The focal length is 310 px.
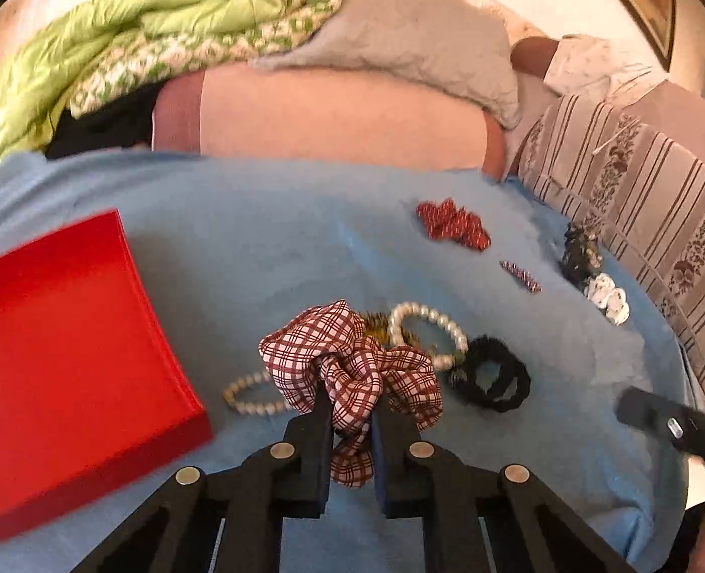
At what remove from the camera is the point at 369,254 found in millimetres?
306

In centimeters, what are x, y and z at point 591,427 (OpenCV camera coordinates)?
(20.3, 11.4, 18.3)

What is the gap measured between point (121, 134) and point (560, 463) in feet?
2.527

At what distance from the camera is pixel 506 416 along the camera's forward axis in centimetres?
18.6

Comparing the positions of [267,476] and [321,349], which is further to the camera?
[321,349]

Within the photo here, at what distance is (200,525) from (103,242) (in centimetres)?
29.2

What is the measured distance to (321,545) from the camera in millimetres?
107

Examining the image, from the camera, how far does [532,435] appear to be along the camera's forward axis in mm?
175

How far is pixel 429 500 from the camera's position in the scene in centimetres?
5.8

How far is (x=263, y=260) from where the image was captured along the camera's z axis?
0.266 m

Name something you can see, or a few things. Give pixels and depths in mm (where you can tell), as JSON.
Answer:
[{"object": "white scrunchie", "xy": [601, 299], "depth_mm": 326}, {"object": "red tray", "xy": [53, 366]}, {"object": "small purple clip", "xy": [521, 276], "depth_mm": 338}, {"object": "red plaid scrunchie", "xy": [349, 361], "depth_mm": 112}, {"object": "pearl bracelet", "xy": [427, 329]}, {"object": "thin pearl strand", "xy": [249, 394]}]

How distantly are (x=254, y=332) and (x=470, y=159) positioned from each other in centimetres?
66.4

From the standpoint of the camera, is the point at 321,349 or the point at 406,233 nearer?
the point at 321,349

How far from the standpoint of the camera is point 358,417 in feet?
0.308

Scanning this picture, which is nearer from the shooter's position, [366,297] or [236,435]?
[236,435]

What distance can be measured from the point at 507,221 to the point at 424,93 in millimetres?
341

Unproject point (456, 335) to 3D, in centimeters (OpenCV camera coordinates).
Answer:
(8.2, 3.8, 23.2)

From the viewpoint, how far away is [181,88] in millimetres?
409
